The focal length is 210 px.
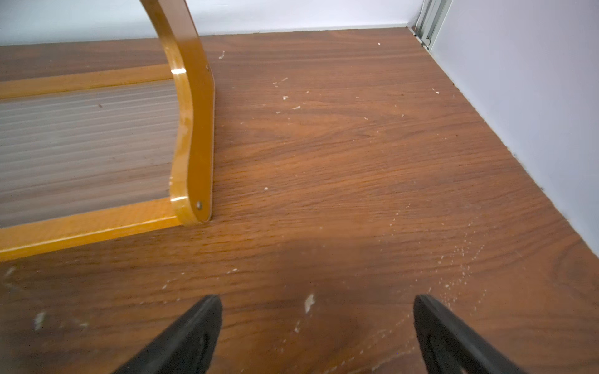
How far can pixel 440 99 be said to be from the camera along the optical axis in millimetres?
275

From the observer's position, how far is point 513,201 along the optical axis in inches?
7.56

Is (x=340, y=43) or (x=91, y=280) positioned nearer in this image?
(x=91, y=280)

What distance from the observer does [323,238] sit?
16.5 centimetres

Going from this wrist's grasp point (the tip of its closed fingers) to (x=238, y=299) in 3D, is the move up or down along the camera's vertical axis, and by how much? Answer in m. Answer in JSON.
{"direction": "down", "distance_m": 0.019}

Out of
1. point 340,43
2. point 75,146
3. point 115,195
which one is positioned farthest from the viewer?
point 340,43

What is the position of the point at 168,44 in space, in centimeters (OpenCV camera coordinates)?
(-10.5, -10.1, 15.7)

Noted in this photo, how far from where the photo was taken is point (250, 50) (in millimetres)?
328

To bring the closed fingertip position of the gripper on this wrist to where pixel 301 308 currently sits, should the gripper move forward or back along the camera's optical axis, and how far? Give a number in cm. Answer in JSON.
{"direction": "forward", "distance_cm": 4.3}

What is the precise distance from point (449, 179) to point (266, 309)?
194 mm

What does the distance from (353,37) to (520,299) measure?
392mm

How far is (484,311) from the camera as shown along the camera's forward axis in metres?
0.141

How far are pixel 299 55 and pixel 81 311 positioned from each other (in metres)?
0.349

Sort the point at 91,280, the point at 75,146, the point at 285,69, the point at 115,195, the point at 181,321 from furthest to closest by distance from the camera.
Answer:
the point at 285,69 > the point at 75,146 > the point at 115,195 > the point at 91,280 > the point at 181,321

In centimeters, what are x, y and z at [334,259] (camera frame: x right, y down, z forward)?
(1.9, 5.0, 15.6)

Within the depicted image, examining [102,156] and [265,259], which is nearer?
[265,259]

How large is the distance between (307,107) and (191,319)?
224 millimetres

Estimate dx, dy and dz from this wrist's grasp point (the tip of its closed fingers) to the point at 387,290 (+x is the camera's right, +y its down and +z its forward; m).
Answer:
(0.053, 0.016, 0.051)

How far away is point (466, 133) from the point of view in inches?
9.49

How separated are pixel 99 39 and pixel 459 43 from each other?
1.874 feet

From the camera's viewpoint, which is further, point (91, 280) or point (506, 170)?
point (506, 170)

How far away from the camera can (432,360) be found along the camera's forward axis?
81mm

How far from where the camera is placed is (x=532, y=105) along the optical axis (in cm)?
24.4

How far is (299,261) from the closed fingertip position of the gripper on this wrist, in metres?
0.060

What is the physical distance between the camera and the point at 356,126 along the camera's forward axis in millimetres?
237

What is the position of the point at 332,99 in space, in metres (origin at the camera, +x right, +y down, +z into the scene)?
(0.029, -0.104, 0.263)

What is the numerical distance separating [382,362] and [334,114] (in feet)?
0.708
